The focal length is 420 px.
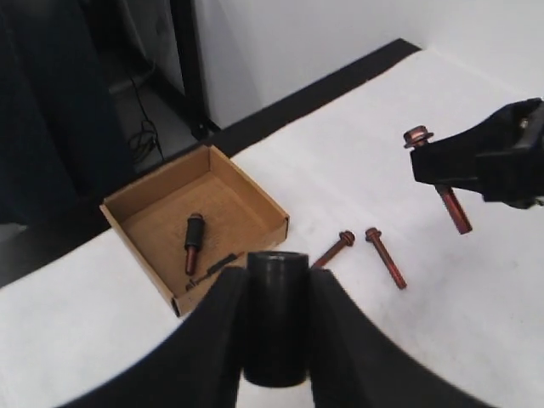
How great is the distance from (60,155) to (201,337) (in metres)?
1.149

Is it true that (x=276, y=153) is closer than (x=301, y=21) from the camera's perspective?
Yes

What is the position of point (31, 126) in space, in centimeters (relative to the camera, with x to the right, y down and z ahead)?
(-54.2, -13.4, 95.4)

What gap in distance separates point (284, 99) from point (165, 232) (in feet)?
0.987

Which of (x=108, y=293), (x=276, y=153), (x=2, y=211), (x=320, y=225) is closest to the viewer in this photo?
(x=108, y=293)

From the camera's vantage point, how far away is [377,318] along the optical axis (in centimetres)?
42.8

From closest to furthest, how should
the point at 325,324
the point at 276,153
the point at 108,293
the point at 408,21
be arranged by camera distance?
the point at 325,324 < the point at 108,293 < the point at 276,153 < the point at 408,21

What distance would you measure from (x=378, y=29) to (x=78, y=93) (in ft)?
2.327

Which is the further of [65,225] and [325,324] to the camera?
[65,225]

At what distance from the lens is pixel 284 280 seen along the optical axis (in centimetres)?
11.2

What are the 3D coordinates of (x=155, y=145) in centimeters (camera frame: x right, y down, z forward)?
(-45.8, -15.7, 163.8)

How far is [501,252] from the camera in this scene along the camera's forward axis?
0.480 m

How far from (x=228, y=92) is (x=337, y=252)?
109.2 centimetres

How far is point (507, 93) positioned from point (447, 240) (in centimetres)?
33.6

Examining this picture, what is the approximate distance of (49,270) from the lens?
18.26 inches

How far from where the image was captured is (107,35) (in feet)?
6.838

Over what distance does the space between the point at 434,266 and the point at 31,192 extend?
0.958m

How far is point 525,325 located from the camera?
42.2 cm

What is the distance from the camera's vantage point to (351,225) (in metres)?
0.506

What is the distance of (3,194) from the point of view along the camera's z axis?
1.023 meters

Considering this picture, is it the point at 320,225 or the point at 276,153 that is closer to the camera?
the point at 320,225

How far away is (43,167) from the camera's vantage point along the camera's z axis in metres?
1.037

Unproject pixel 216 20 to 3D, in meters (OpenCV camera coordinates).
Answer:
(-0.174, -0.510, 1.303)
